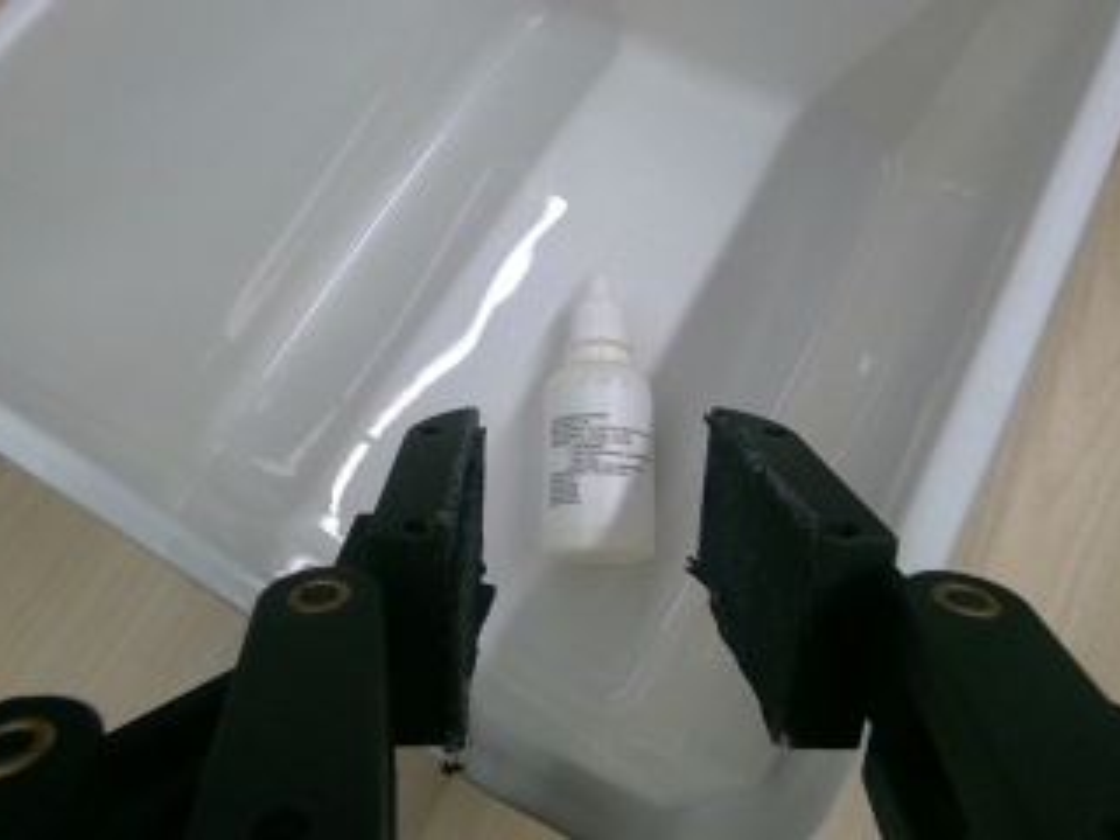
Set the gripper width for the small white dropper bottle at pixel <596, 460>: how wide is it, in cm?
3.2 cm, roughly.

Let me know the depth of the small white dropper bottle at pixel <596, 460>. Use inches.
It's 8.4 in away.

